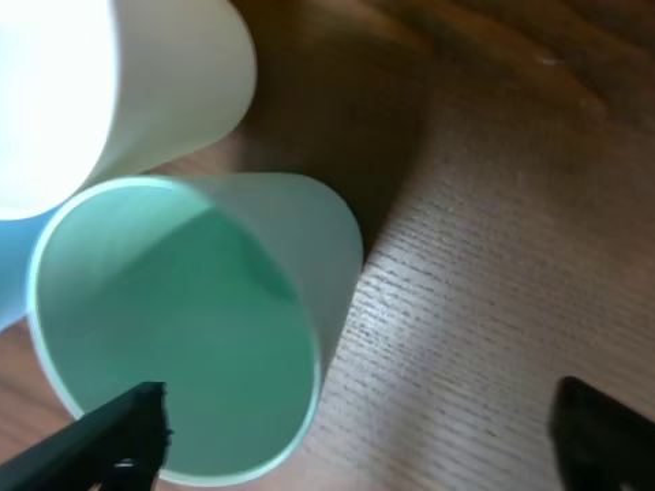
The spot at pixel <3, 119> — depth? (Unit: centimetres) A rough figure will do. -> Approximately 13 centimetres.
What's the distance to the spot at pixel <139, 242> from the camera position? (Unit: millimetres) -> Approximately 135 millimetres.
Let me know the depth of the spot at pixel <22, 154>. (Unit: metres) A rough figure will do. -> Approximately 0.12 metres.
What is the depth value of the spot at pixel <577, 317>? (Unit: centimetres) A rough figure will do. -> Approximately 15 centimetres.
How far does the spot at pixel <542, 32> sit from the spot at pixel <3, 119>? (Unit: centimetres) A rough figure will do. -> Approximately 16 centimetres.
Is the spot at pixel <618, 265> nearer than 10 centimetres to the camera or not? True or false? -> False.
